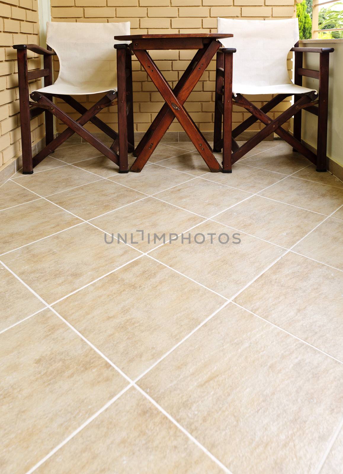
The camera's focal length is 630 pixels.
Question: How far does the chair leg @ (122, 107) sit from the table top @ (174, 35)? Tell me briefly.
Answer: About 43 cm.

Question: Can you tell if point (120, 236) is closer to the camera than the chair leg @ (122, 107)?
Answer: Yep

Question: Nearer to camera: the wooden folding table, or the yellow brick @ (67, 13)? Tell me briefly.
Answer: It's the wooden folding table.

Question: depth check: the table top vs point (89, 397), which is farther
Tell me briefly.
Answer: The table top, it's more distant.

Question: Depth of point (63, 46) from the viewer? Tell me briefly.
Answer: About 341 cm.

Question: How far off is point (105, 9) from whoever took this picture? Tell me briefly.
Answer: Its depth is about 359 cm.

